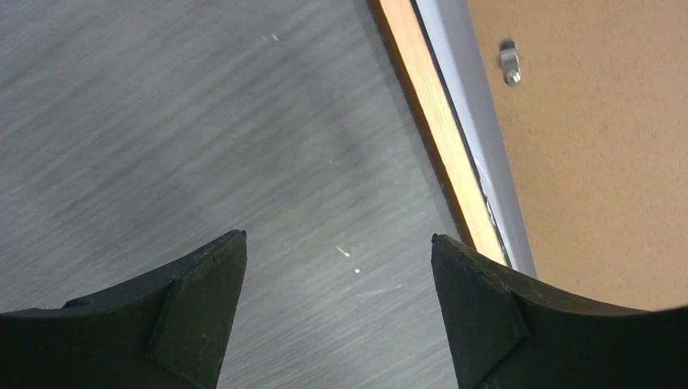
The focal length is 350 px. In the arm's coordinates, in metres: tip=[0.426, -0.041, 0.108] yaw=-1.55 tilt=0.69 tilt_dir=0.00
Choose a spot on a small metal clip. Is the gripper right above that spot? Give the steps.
Small metal clip: at (507, 46)
Going straight down, the gripper lands at: (337, 199)
Offset right in the image ≈ 0.103 m
Offset up in the image ≈ 0.096 m
Image right, in the arm's axes = (cos(yaw), sin(yaw)) = (cos(-1.55), sin(-1.55)) = (0.021, -1.000)
Image up, in the arm's axes = (-sin(yaw), cos(yaw)) = (1.000, 0.021)
Move = offset right × image right + offset up × image up = 0.103 × (0.021, -1.000) + 0.096 × (1.000, 0.021) = (0.098, -0.101) m
Target = tip + move = (0.426, -0.041) + (0.098, -0.101) = (0.524, -0.142) m
Length of the move = √(0.098² + (-0.101)²) = 0.141 m
Lined up (within 0.02 m)? 0.141 ≥ 0.02, so no
